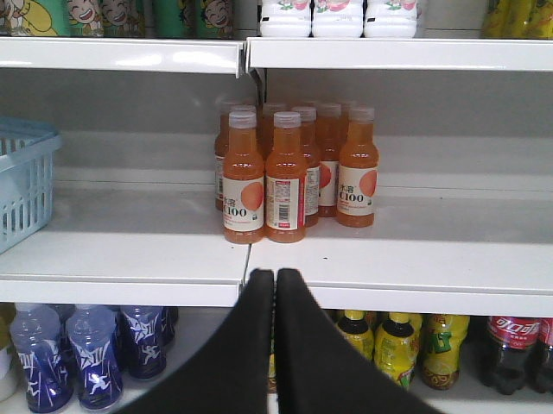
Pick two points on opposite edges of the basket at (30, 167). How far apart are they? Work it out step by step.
True size ≈ 18.2 cm
Edge pixels: (30, 121), (30, 234)
Size in the image = 234 − 121 = 113 px
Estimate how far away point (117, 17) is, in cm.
62.4
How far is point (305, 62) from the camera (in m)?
0.448
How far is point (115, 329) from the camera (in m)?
0.716
